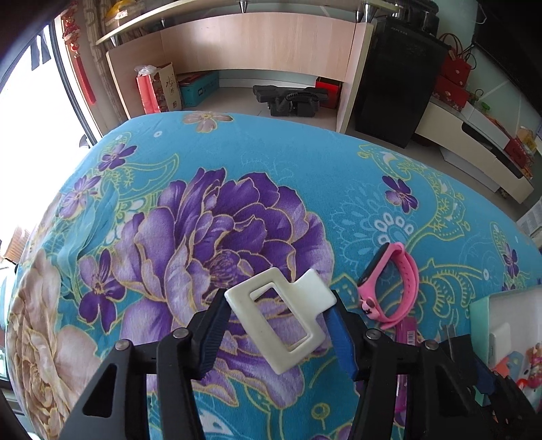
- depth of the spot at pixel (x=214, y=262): 156 mm
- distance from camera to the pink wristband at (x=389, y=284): 151 mm
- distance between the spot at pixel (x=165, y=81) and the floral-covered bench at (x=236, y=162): 1134 mm
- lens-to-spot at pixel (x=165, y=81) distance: 784 mm
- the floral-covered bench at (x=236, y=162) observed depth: 206 mm
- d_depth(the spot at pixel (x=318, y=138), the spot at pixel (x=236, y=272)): 75 mm
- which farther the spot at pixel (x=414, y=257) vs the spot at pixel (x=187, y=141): The spot at pixel (x=187, y=141)
